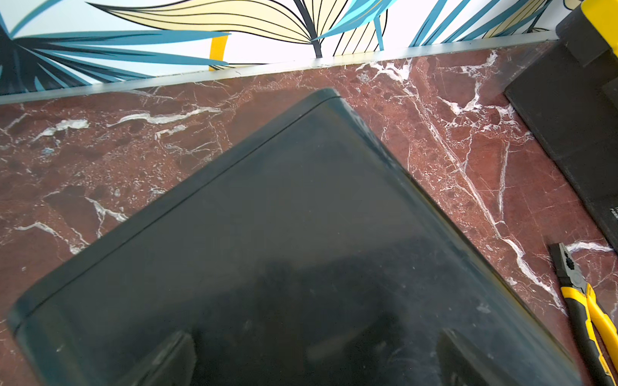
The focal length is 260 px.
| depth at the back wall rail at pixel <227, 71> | 36.4 centimeters |
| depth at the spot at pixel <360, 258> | 11.8 centimeters |
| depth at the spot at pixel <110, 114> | 32.0 centimeters |
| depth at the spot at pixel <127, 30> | 29.8 centimeters |
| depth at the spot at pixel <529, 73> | 36.6 centimeters |
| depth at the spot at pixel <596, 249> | 35.3 centimeters |
